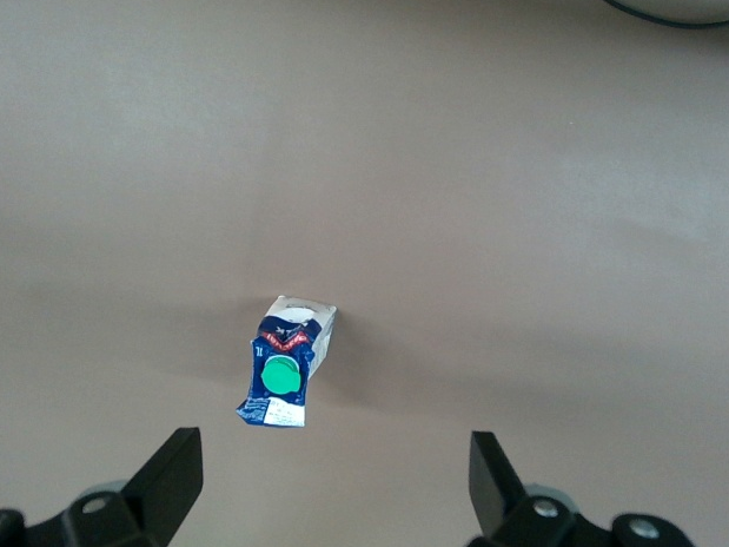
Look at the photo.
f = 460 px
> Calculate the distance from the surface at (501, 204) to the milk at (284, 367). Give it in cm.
33.5 centimetres.
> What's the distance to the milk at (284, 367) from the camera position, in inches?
15.6 inches.
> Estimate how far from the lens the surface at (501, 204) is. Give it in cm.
56.3 centimetres.
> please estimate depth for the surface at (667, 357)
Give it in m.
0.592 metres.
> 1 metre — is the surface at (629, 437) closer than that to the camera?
Yes.
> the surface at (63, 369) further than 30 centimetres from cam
Yes.
